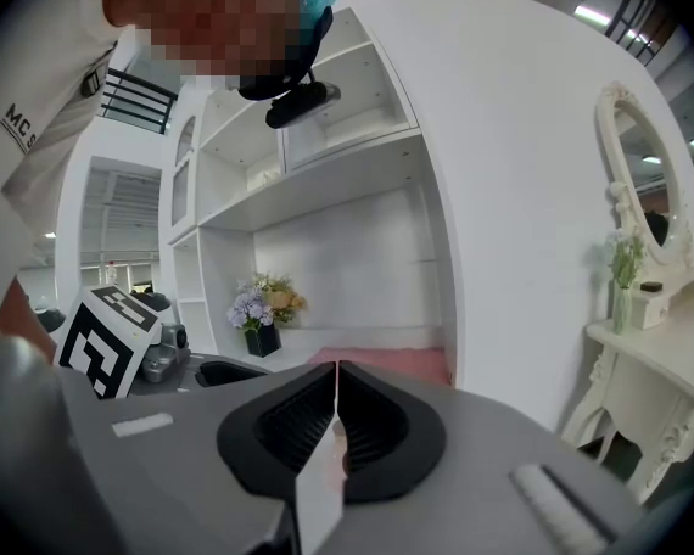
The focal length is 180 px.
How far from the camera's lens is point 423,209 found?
0.46 meters

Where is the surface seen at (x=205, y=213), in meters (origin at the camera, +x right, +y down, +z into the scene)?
(-0.464, -0.211, 0.494)

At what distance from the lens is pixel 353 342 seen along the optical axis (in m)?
0.57

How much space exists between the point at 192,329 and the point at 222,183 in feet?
1.98

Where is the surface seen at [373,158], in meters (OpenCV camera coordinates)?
(0.052, -0.229, 0.318)

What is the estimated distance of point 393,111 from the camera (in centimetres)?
43.8

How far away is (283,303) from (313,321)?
0.12 meters

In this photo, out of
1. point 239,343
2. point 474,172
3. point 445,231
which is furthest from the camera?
point 239,343

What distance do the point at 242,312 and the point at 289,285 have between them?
0.19 m

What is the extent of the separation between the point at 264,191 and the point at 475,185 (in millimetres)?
527

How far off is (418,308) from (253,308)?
1.552 feet

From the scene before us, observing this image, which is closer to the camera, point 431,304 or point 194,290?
point 431,304

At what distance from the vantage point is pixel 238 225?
564mm

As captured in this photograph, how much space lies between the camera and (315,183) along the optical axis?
0.39 m

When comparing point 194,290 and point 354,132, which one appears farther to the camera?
point 194,290

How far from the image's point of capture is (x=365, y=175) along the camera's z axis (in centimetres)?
38.8

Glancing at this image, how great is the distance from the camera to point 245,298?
49.6cm

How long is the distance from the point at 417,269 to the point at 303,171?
14.70 inches

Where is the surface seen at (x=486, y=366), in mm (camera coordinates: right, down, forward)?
(392, 250, 416)

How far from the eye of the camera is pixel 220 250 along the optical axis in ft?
1.78

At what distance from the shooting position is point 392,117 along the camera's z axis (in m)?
0.44

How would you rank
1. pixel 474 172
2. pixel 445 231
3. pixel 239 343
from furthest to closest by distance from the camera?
pixel 239 343 > pixel 474 172 > pixel 445 231

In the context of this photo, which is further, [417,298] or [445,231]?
[417,298]
